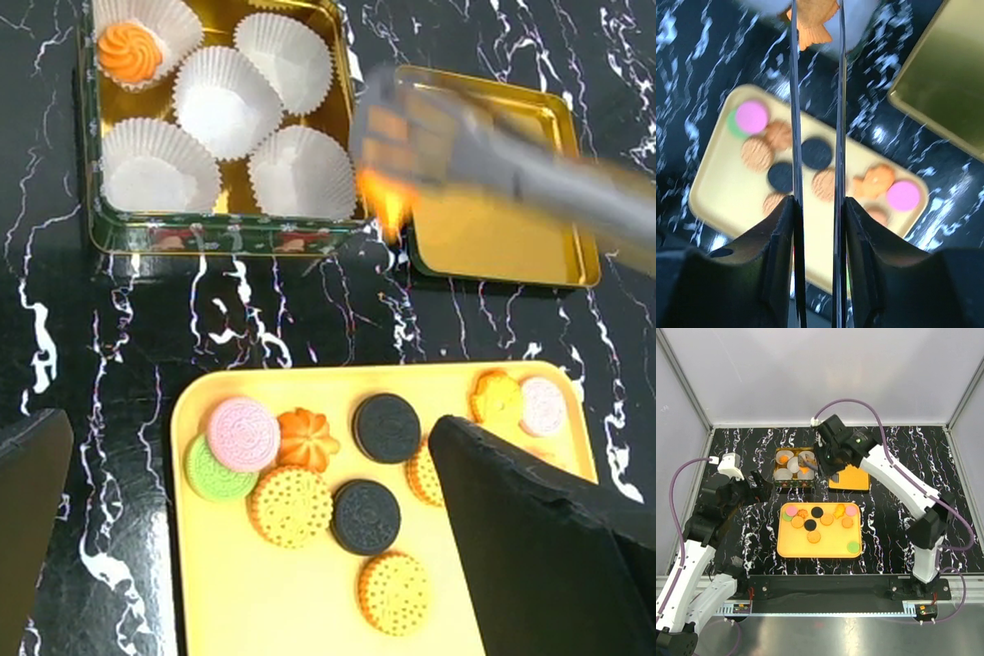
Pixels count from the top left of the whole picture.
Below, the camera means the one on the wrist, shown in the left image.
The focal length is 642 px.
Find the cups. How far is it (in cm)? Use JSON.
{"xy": [225, 105], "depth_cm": 41.6}
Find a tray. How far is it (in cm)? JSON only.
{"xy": [276, 639], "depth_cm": 36.4}
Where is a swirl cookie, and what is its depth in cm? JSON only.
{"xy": [130, 49], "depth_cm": 41.1}
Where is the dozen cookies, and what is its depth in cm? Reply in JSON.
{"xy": [292, 508], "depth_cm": 37.4}
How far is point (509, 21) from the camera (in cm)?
57.3
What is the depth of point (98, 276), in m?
0.386
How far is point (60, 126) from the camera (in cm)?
40.2
